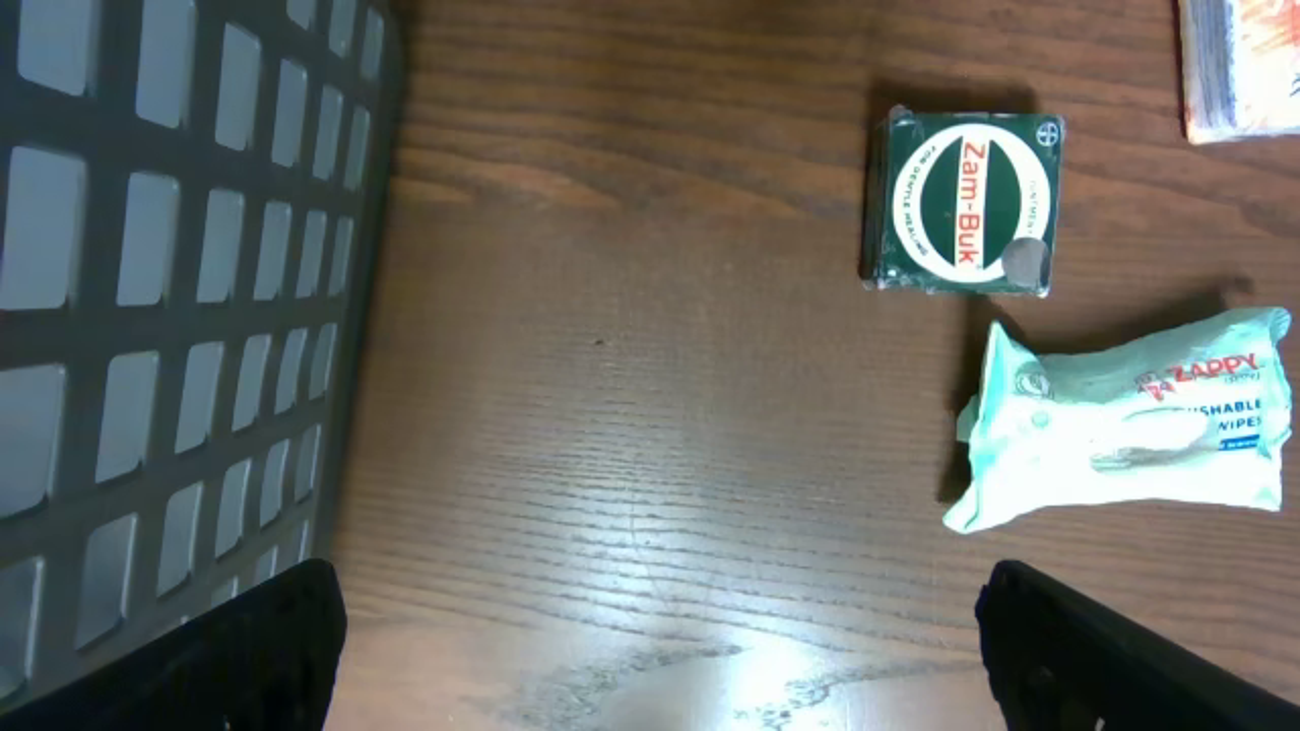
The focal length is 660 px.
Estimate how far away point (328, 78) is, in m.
0.20
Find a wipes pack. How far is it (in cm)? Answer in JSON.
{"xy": [1148, 419], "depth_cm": 22.4}
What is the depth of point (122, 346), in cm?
13.1
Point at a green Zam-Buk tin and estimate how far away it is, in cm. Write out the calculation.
Location: (963, 185)
Endpoints: (867, 194), (1058, 208)
Size in the image = sqrt((1058 - 867)^2 + (208 - 194)^2) = 192 px
True size: about 6.5 cm
Distance from the camera = focal length * true size / size in the image = 660 * 6.5 / 192 = 22.3 cm
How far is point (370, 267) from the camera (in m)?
0.27
